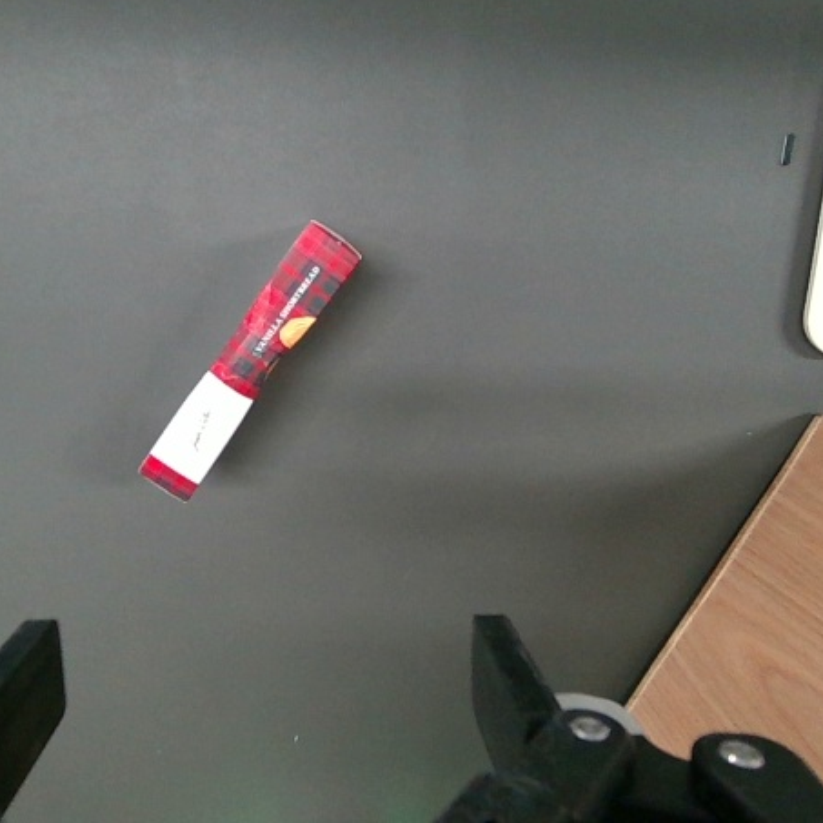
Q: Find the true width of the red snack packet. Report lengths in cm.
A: 3.5
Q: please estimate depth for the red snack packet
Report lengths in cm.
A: 46.4
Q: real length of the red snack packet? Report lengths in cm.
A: 21.3
